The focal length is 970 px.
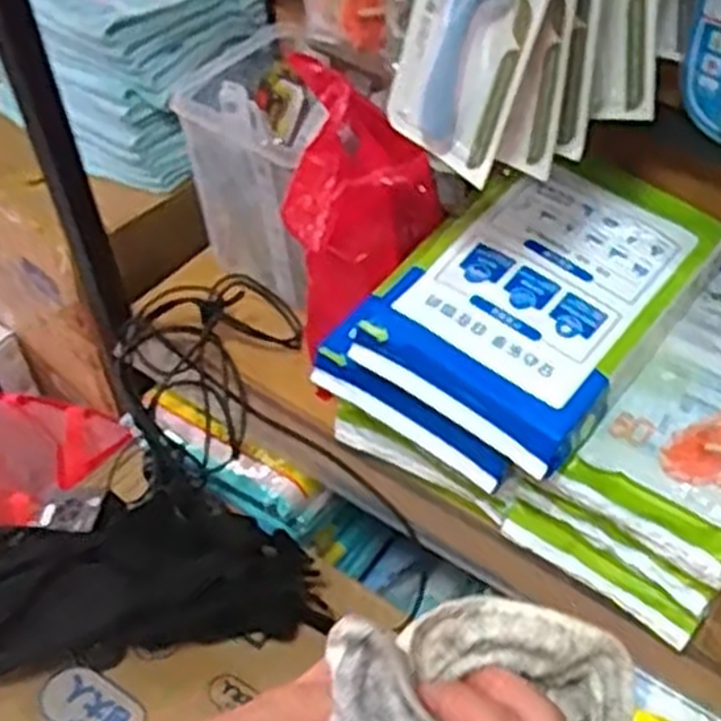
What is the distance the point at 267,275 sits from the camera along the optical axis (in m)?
1.155

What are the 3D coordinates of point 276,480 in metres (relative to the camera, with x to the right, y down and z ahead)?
(-0.092, 0.136, 1.105)

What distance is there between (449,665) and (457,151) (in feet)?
1.380

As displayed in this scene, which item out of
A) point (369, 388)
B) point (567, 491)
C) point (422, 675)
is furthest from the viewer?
point (369, 388)

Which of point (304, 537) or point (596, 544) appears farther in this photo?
point (304, 537)

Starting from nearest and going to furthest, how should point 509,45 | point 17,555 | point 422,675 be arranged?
point 422,675
point 509,45
point 17,555

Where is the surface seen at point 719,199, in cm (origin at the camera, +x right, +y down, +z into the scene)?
(33.3, -15.0, 88.5)

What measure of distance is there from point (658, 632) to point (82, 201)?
0.728 m

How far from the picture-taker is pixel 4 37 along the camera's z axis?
91.8 cm

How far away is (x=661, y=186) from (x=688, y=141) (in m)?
0.048

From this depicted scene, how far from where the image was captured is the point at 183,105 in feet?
3.520

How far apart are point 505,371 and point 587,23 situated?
0.887 feet

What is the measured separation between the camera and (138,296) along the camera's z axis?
3.983 feet

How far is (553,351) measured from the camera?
0.789 metres

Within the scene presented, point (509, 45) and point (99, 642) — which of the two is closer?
point (509, 45)

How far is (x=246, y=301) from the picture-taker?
3.737 ft

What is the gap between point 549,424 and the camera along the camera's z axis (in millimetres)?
758

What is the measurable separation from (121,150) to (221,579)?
0.561 metres

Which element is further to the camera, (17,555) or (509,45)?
(17,555)

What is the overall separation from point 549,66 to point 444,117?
0.080 metres

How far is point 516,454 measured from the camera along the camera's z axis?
0.772 metres

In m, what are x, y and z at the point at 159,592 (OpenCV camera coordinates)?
(-0.200, 0.234, 0.992)

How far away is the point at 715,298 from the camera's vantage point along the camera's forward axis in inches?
34.88
